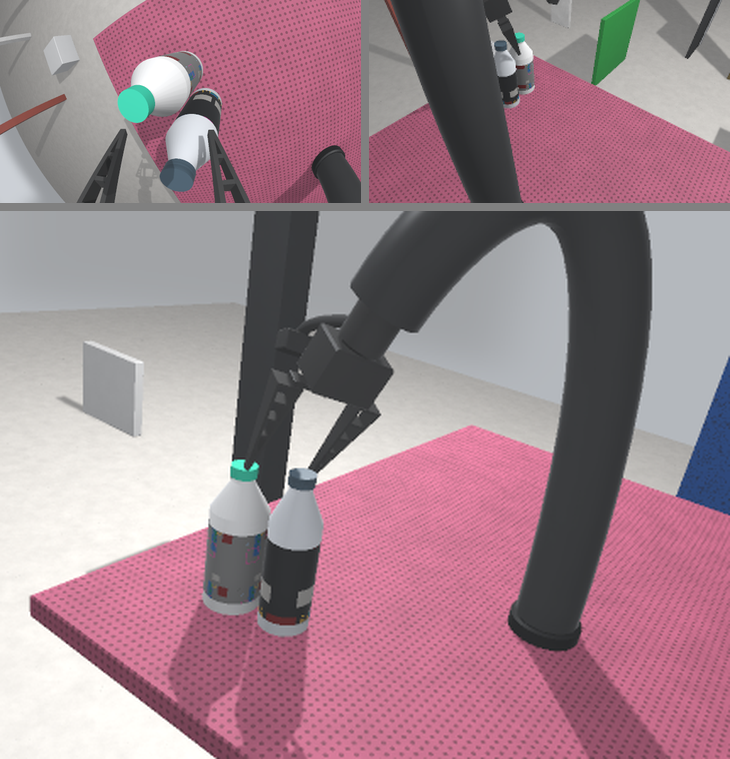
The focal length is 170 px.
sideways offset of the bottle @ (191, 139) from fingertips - right 0.022 m
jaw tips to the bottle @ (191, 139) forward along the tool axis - 0.009 m
